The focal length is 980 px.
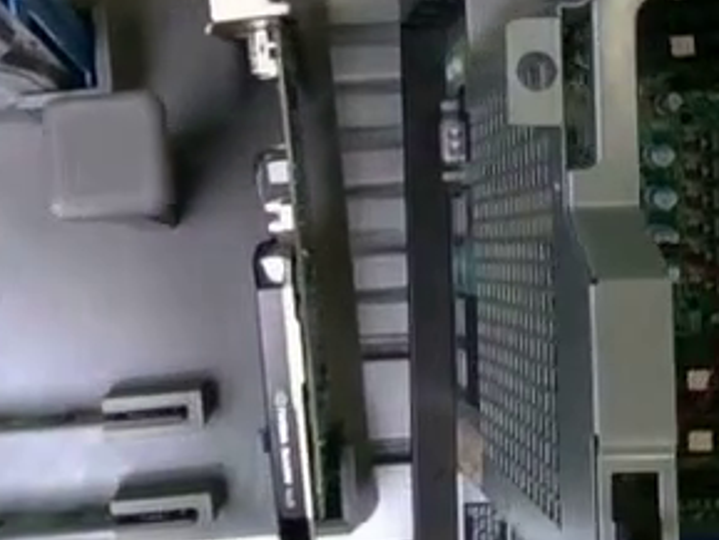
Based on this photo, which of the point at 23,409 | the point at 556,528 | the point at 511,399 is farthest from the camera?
the point at 23,409

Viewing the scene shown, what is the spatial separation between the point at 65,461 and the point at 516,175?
199 millimetres

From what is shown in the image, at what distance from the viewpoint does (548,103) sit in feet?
0.74

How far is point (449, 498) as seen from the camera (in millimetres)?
366

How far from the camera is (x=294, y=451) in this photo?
29.4 centimetres

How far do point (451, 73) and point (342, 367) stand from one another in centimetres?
11.4

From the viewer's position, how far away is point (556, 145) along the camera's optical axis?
0.756 ft

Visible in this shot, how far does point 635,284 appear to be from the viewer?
0.692ft

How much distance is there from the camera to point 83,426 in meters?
0.35

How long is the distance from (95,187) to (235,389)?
0.15 metres

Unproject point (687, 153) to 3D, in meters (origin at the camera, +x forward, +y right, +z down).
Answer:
(0.368, 0.118, -0.043)

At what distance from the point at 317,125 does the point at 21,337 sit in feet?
0.45

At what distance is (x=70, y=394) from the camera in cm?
35.7

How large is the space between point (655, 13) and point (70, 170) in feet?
0.76

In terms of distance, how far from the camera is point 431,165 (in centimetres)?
36.3

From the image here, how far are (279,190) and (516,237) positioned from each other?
6.8 cm

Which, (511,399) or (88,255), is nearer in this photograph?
(511,399)

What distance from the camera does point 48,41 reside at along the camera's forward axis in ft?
0.91

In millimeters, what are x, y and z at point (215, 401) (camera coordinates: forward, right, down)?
(361, -54, 49)

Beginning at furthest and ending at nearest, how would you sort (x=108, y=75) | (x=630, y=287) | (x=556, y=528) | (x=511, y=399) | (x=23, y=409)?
(x=23, y=409), (x=108, y=75), (x=511, y=399), (x=556, y=528), (x=630, y=287)

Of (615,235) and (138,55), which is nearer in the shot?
(615,235)

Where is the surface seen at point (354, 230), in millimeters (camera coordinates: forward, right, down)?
(375, -3, -15)

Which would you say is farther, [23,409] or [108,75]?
[23,409]
